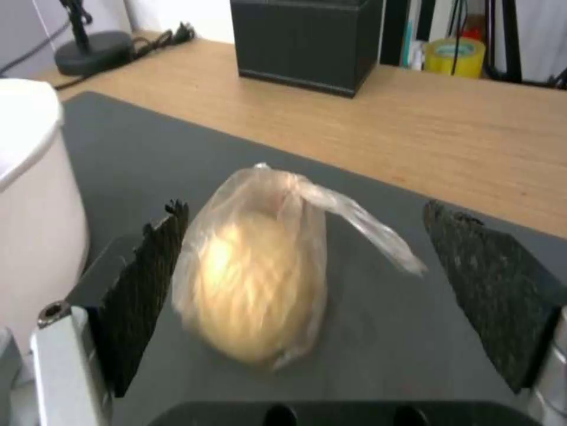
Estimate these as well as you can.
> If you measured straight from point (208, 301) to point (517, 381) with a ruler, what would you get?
Roughly 13.6 centimetres
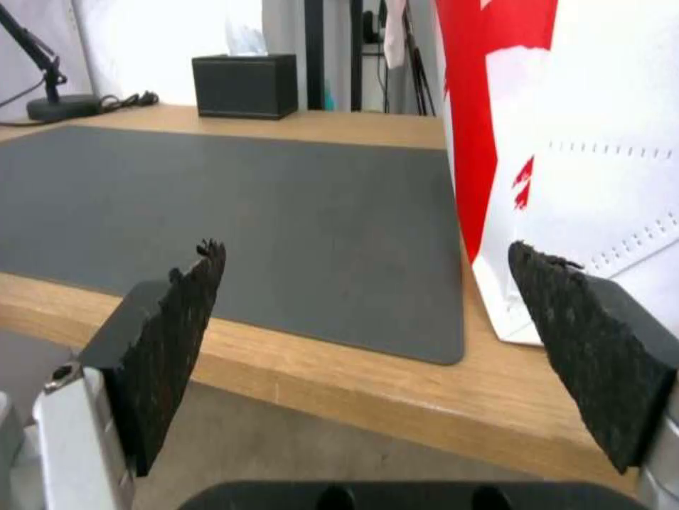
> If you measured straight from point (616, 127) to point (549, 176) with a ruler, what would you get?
Roughly 3.7 centimetres
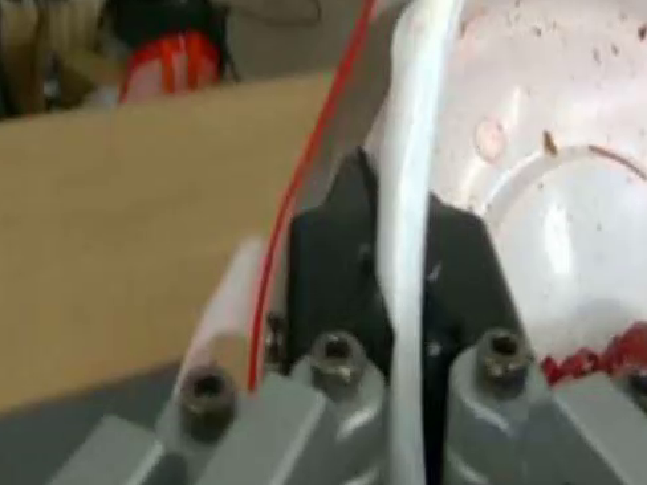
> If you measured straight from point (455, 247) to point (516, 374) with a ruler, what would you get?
Roughly 3.1 centimetres
